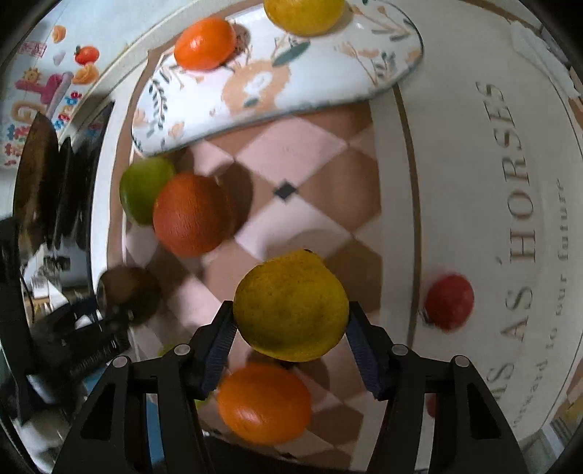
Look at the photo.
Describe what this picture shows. A black gripper holds a round yellow fruit above a patterned cloth, with a white plate and other round produce in orange, red and green around it.
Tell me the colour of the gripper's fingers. The gripper's fingers are black.
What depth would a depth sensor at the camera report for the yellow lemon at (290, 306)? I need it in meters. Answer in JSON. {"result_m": 0.084}
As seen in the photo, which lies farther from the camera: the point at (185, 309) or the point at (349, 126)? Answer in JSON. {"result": "point at (185, 309)"}
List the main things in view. Gripper fingers, round fruits, white plate, patterned cloth
